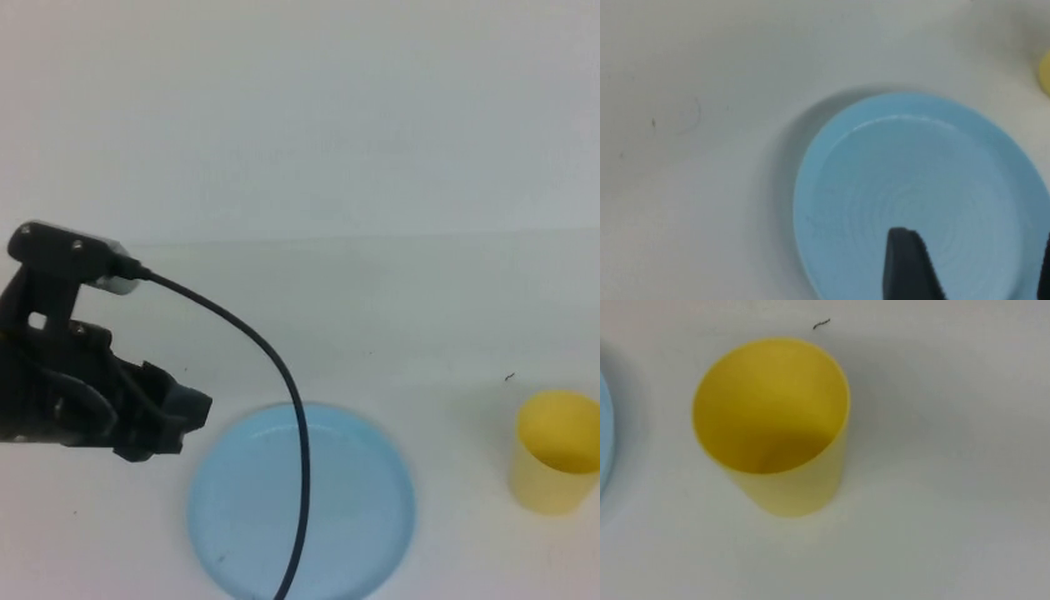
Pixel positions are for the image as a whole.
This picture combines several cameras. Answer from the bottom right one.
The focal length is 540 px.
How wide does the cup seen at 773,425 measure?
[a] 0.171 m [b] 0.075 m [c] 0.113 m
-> b
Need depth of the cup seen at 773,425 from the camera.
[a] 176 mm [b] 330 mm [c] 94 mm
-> b
